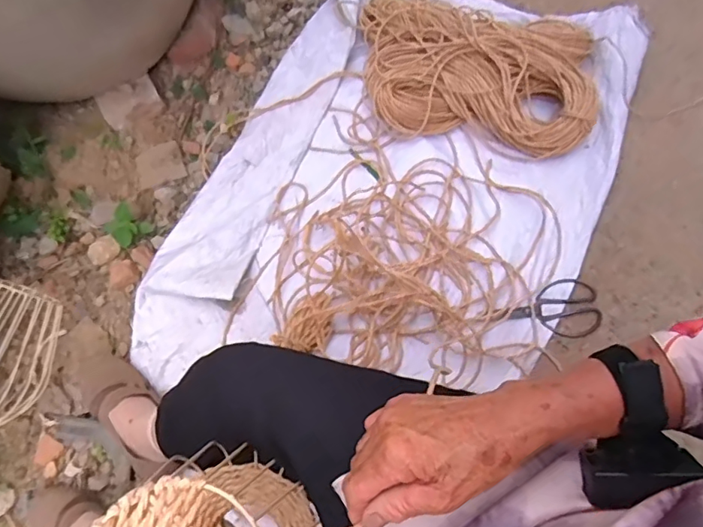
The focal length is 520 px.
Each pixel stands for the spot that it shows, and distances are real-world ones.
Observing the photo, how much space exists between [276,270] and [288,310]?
0.086 meters

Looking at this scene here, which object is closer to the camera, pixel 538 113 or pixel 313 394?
pixel 313 394

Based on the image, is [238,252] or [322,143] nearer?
[238,252]

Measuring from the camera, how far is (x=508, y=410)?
334mm

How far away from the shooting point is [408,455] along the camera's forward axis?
32.3 cm

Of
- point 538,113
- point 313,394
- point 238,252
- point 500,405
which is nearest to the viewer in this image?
point 500,405

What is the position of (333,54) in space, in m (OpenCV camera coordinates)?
(-0.039, -0.453, 1.110)

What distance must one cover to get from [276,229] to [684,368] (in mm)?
771

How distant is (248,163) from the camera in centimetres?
103.5

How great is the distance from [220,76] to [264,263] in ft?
1.569

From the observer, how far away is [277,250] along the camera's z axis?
0.967 meters

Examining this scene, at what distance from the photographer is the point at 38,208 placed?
1.045m

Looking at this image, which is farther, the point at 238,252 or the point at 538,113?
the point at 538,113

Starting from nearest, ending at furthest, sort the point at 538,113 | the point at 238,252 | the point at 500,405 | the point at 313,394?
the point at 500,405
the point at 313,394
the point at 238,252
the point at 538,113

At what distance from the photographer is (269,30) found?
1.188 meters

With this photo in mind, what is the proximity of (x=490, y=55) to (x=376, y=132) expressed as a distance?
0.277 meters

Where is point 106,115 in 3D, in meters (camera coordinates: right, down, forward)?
(-0.514, -0.311, 1.080)

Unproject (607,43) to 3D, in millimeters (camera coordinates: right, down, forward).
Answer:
(535, -460, 1067)

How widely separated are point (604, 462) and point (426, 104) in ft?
2.704

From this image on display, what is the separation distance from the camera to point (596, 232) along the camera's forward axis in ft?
3.152

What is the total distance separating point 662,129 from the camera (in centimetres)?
103.5

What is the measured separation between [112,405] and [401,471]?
0.619 metres

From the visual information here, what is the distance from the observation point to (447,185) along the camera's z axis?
100.8 cm
